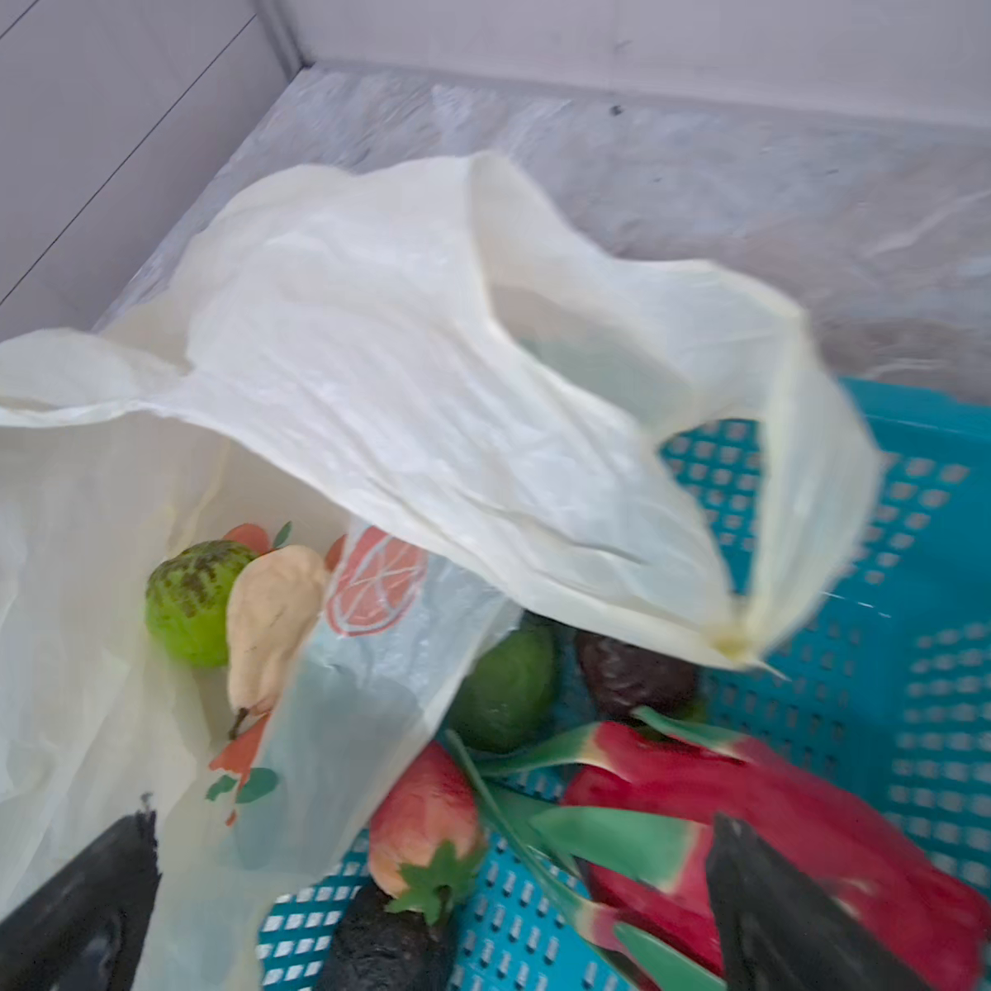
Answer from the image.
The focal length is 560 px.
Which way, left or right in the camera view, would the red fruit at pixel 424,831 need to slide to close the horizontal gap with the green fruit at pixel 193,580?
left
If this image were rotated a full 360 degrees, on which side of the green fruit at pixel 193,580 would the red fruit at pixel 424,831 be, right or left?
right
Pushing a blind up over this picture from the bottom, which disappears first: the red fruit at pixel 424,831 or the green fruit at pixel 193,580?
the red fruit
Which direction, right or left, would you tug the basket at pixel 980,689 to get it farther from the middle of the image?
right
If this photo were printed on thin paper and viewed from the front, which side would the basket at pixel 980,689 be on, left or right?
right
